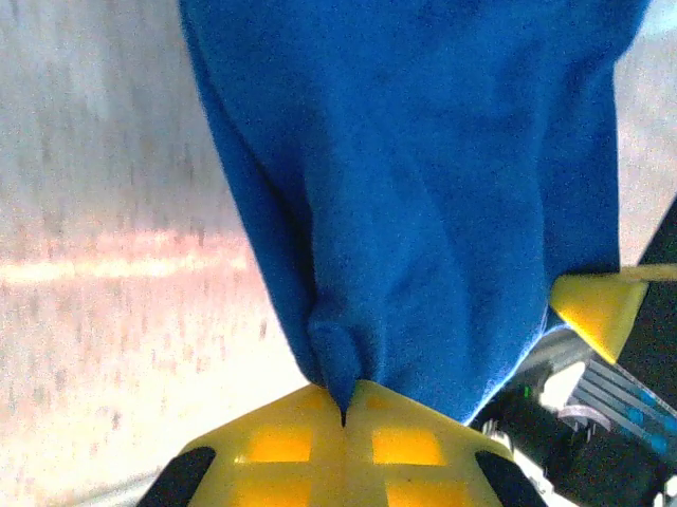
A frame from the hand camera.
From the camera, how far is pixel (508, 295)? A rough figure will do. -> 7in.
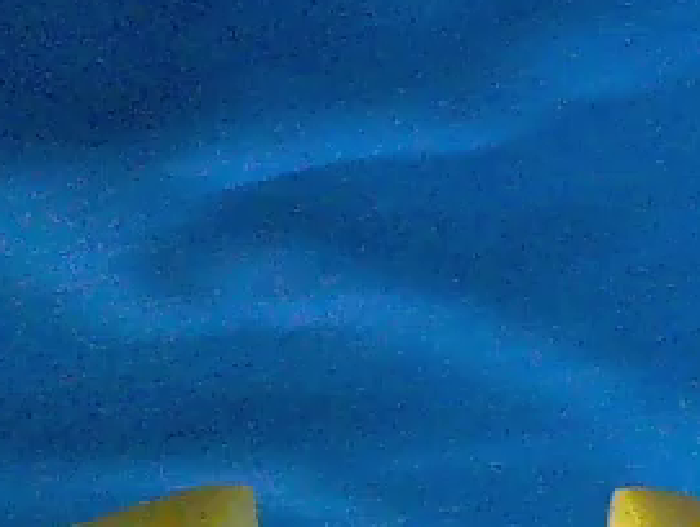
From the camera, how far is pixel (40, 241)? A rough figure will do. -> 5in.
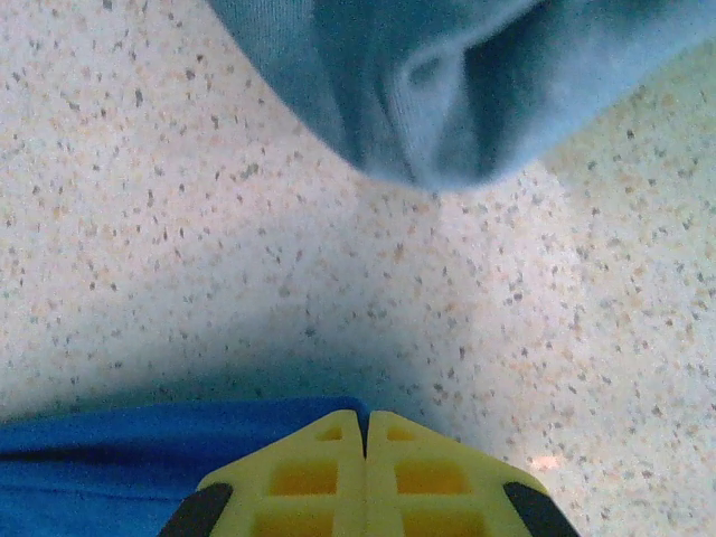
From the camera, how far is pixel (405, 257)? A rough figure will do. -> 6in.
